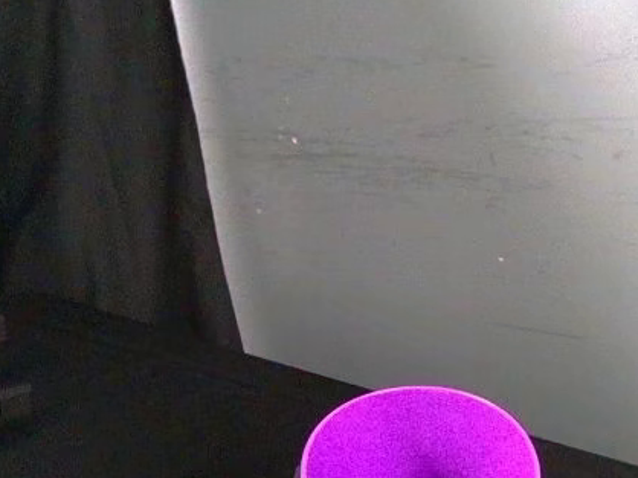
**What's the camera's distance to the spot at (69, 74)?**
around 87.4 centimetres

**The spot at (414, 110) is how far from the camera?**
around 76.2 centimetres

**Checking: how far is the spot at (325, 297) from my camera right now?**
around 93.2 centimetres

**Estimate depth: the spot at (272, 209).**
around 95.2 centimetres

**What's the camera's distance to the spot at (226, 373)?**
around 59.0 centimetres

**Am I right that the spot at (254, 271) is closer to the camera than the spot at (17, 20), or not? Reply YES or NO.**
NO

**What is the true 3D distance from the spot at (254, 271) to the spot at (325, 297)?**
around 14.7 centimetres

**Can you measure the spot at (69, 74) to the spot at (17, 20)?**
around 8.6 centimetres

